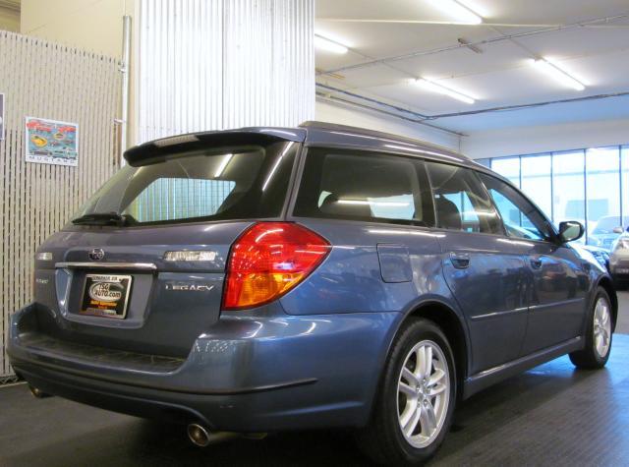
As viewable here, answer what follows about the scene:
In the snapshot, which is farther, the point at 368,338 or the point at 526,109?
the point at 526,109

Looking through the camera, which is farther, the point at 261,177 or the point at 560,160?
the point at 560,160

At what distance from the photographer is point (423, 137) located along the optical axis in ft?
60.7

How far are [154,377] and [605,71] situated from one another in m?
13.5

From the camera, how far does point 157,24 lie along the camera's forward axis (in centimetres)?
521

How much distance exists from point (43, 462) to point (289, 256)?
1.72m

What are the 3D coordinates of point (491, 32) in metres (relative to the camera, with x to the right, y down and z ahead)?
(3.21, -3.63, 10.24)

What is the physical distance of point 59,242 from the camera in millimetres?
2580

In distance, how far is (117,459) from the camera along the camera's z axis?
9.04 feet

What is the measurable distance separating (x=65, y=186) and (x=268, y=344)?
3346 millimetres

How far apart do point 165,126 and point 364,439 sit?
3777mm

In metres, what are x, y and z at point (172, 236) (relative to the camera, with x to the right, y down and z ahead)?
(-0.55, 0.01, 2.18)

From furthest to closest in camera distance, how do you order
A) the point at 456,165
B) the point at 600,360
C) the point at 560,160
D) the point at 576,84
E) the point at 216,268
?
the point at 560,160
the point at 576,84
the point at 600,360
the point at 456,165
the point at 216,268

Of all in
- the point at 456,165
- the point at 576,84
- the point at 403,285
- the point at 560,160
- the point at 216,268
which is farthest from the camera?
the point at 560,160

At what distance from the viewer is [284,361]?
1.98 meters

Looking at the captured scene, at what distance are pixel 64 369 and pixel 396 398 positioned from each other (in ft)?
4.44

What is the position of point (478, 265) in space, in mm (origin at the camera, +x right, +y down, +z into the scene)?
(855, 169, 2959)

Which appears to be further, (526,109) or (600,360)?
(526,109)

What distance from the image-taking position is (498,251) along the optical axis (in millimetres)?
3182

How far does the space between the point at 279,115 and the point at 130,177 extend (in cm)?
377

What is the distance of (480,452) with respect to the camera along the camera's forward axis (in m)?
2.79

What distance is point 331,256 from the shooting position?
7.15ft

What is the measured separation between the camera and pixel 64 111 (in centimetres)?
460
